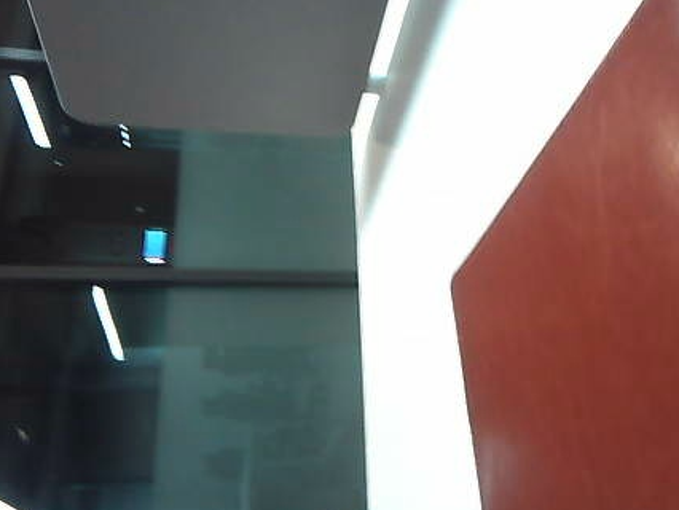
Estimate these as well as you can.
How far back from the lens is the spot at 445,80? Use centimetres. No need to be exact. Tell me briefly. From the lens, the spot at 445,80 is about 57 centimetres away.
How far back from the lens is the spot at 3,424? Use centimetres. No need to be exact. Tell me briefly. From the lens, the spot at 3,424 is about 285 centimetres away.
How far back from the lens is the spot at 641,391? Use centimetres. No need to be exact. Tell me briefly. From the lens, the spot at 641,391 is about 20 centimetres away.
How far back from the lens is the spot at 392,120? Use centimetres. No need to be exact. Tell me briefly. From the lens, the spot at 392,120 is about 76 centimetres away.
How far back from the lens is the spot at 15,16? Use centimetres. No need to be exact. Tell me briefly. From the lens, the spot at 15,16 is about 354 centimetres away.
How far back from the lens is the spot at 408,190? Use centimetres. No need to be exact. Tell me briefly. From the lens, the spot at 408,190 is about 68 centimetres away.
